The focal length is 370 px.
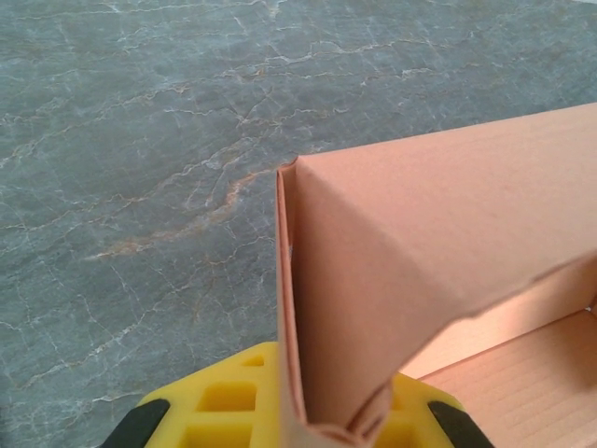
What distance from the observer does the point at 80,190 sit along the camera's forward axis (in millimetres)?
232

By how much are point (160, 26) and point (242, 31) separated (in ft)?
0.227

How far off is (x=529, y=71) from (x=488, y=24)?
75 millimetres

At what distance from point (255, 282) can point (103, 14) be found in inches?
9.83

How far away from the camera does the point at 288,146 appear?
0.286 metres

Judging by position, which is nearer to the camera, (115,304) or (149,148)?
(115,304)

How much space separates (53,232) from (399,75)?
31.7 cm

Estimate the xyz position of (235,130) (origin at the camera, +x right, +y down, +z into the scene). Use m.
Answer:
(-0.044, -0.072, 0.279)

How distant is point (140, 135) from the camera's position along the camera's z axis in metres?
0.258

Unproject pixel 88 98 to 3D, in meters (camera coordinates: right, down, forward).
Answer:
(-0.147, -0.090, 0.259)

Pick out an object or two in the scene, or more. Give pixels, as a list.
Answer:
- box (448, 243)

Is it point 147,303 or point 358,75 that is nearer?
point 147,303

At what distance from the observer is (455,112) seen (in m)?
0.350

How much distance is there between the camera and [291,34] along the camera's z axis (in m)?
0.337

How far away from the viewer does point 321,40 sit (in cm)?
34.4

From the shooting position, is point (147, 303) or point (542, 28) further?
point (542, 28)

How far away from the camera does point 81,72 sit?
0.266m

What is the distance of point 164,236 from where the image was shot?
0.234 meters
